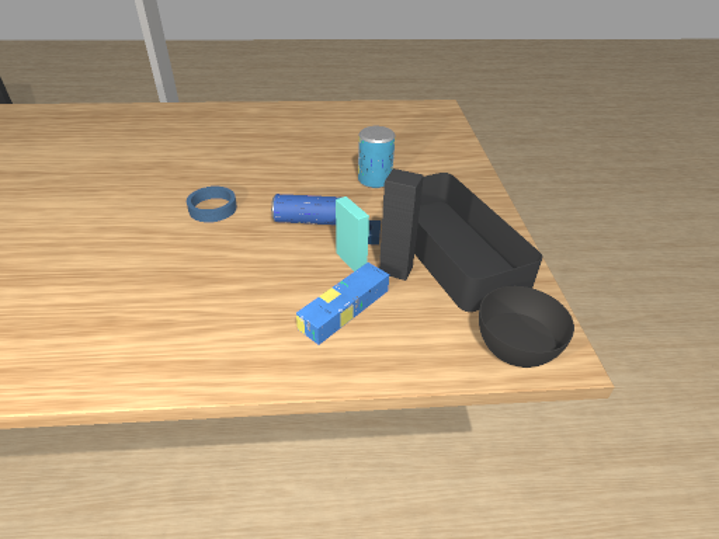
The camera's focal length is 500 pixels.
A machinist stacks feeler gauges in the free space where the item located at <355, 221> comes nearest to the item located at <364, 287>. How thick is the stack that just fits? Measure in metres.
0.018 metres
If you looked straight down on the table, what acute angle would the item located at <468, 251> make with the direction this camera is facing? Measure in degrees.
25 degrees
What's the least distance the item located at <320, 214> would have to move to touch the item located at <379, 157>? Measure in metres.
0.113 metres
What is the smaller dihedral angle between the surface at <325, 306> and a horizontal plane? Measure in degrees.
0 degrees
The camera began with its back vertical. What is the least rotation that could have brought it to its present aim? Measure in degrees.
41 degrees
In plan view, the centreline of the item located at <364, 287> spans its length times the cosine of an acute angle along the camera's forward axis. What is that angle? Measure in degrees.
41 degrees
